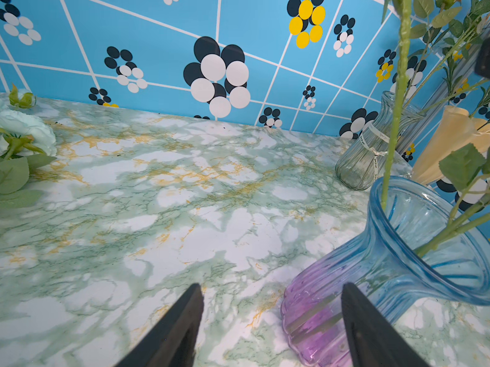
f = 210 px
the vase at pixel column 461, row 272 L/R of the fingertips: right
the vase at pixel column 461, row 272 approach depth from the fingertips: 5 centimeters
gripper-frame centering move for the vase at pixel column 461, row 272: right by 15 centimeters; down by 5 centimeters
